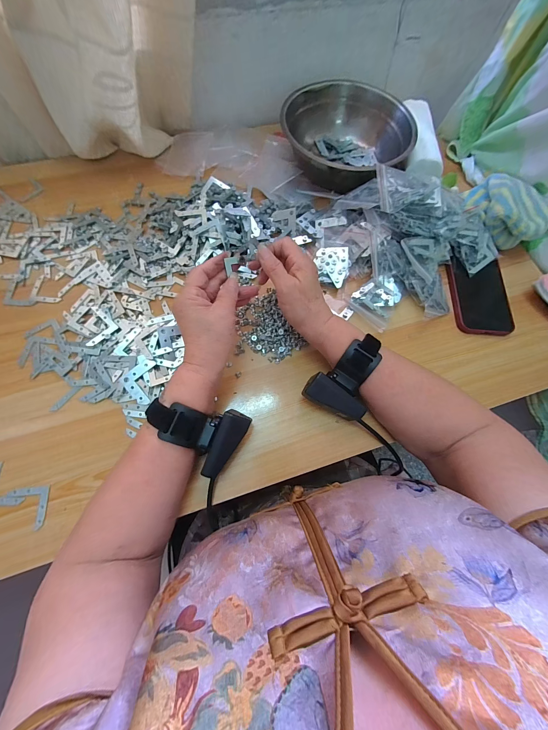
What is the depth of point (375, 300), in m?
0.361
